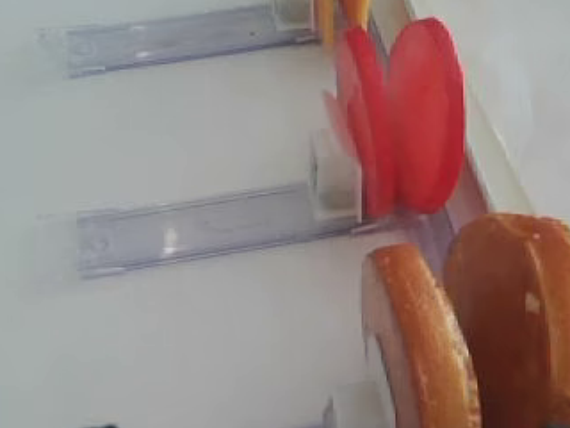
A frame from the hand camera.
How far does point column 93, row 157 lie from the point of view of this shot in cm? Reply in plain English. Measured from the camera, point column 93, row 157 is 44.2 centimeters away.
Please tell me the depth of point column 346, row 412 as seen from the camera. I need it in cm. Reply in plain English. Point column 346, row 412 is at a depth of 29.9 centimeters.
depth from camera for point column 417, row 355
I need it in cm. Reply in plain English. Along the camera's viewing axis, point column 417, row 355 is 25.0 centimeters out.
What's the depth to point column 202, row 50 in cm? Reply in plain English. The photo places point column 202, row 50 at a depth of 49.1 centimeters.
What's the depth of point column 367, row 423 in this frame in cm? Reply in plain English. From the lens, point column 367, row 423 is about 29.5 centimeters away.
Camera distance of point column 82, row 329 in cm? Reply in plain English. Point column 82, row 329 has a depth from the camera of 37.6 centimeters.
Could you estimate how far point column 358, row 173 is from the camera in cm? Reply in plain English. From where the picture was taken, point column 358, row 173 is about 37.6 centimeters away.
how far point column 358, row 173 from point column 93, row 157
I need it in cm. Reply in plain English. The straight-line distance between point column 358, row 173 and point column 93, row 157 is 14.3 centimeters.
